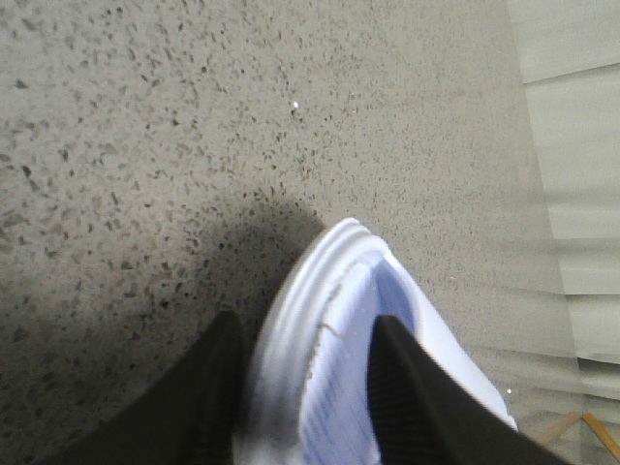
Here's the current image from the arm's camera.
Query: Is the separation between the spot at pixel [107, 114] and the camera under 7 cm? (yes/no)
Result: no
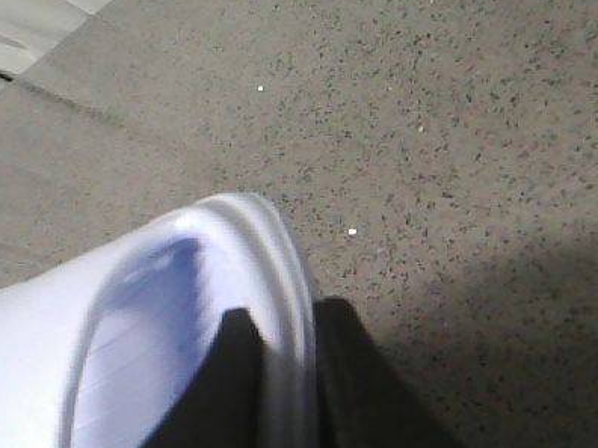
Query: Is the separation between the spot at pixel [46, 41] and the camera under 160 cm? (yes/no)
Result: yes
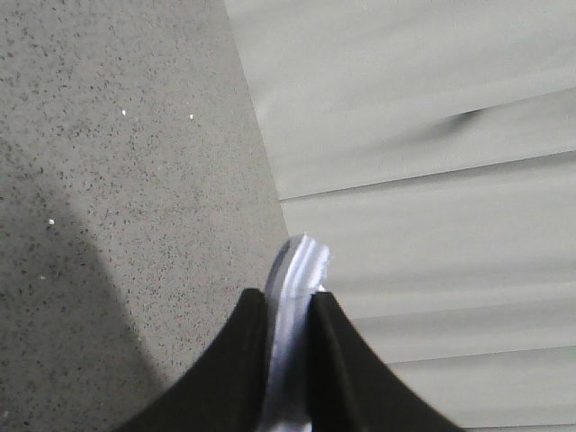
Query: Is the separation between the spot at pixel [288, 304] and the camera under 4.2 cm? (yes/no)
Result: no
